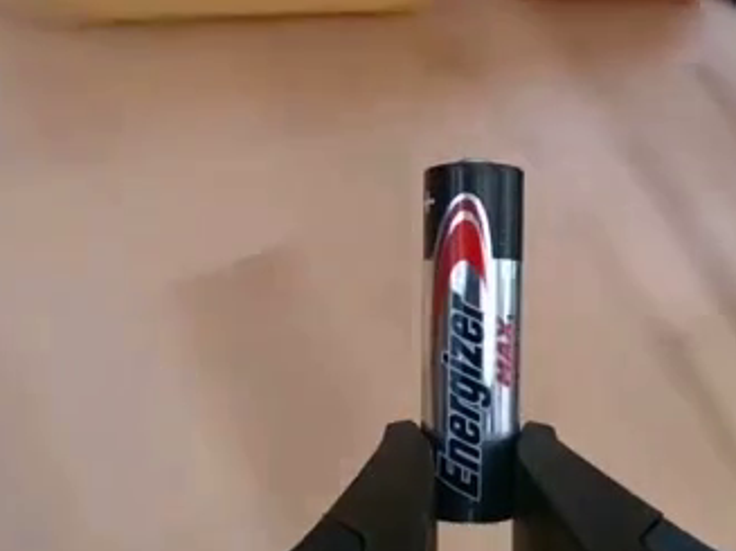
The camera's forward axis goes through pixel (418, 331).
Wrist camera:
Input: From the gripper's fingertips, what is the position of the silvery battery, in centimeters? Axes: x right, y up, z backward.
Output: -0.3, 3.9, 1.0
